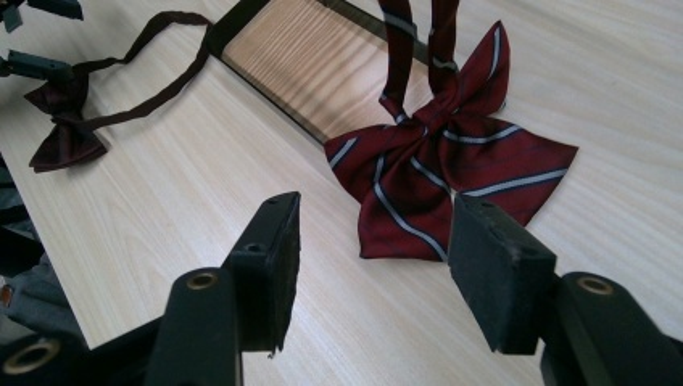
1. Which one is less deep in the scene, the tray at (322, 66) or pixel (574, 172)? Use a full sentence.
For the tray at (322, 66) versus pixel (574, 172), closer to the camera is pixel (574, 172).
2. What's the z-distance of pixel (310, 151) from the camera? Tell me briefly.
The image puts pixel (310, 151) at a depth of 0.267 m.
3. How do pixel (250, 285) and pixel (400, 209) compare, which is closer to the camera? Use a full sentence.
For pixel (250, 285) versus pixel (400, 209), closer to the camera is pixel (250, 285).
4. Need to know if pixel (326, 103) is further from the camera than pixel (37, 106). Reply YES or NO.
NO
5. How much distance separates the camera from pixel (210, 296)? Tell me briefly.
The distance from the camera to pixel (210, 296) is 0.063 m.
6. what's the real distance pixel (250, 285) to the tray at (322, 66)
Use a full sentence.
distance from pixel (250, 285) to the tray at (322, 66) is roughly 0.239 m
